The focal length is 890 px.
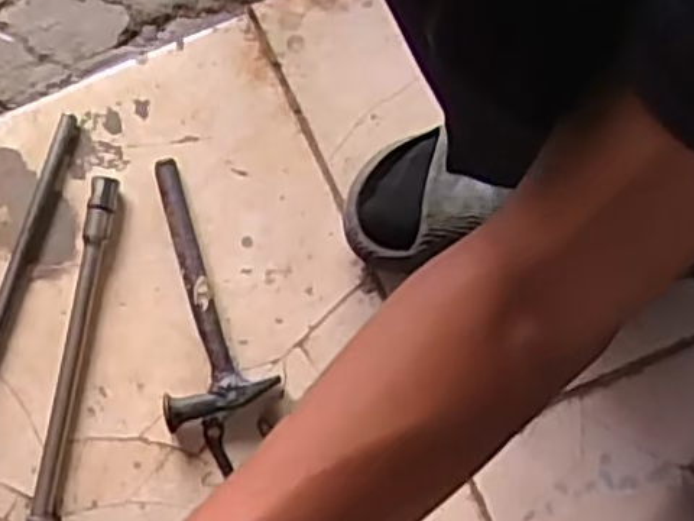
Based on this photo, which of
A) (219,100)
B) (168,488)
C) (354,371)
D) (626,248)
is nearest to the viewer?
(626,248)

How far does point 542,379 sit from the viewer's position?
0.405 meters

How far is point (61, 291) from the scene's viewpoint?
68.6 cm

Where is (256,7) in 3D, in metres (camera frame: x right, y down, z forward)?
(-0.076, -0.213, 0.742)

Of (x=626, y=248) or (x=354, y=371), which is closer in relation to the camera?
(x=626, y=248)

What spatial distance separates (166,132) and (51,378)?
8.46 inches

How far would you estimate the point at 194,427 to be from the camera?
0.662 metres

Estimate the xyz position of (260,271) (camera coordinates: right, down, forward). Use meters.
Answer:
(-0.067, 0.008, 0.693)

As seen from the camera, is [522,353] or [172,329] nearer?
[522,353]

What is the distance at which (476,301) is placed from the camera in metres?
0.373

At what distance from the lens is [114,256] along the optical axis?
692 millimetres

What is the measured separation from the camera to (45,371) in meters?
0.674

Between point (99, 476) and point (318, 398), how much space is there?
1.081ft

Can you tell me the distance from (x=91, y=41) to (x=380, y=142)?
26.1 cm

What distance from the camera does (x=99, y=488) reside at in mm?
656

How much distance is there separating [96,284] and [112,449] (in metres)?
0.126

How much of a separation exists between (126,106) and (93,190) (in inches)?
3.23

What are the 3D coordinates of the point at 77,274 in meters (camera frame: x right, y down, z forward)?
(-0.210, 0.011, 0.683)

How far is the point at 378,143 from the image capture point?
0.705m

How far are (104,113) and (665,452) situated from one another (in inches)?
19.82

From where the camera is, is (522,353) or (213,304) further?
(213,304)

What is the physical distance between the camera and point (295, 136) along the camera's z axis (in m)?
0.718

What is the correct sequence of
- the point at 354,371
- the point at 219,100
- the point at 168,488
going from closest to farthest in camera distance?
1. the point at 354,371
2. the point at 168,488
3. the point at 219,100
